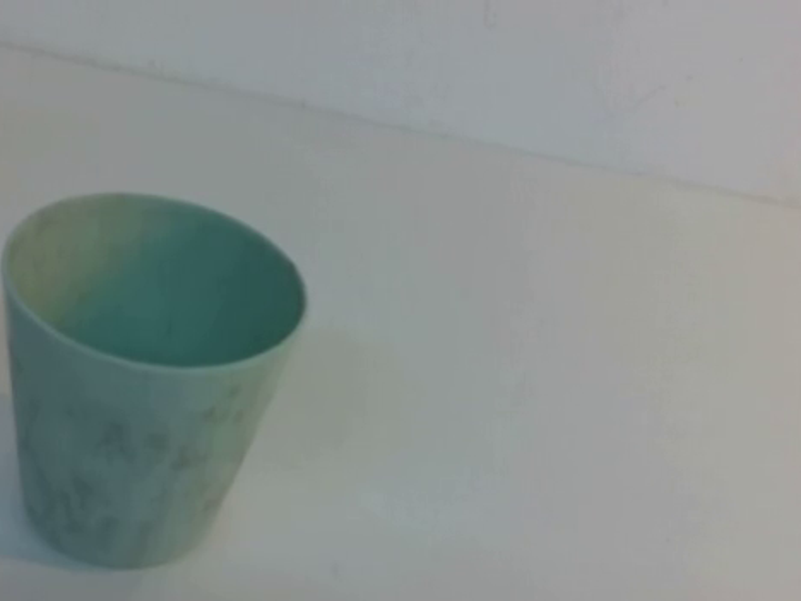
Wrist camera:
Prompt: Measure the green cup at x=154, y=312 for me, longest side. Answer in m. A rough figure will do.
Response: I make the green cup at x=154, y=312 about 0.10m.

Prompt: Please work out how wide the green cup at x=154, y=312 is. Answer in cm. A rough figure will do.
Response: 7cm wide.

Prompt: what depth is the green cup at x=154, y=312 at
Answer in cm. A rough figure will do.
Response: Maybe 31cm.

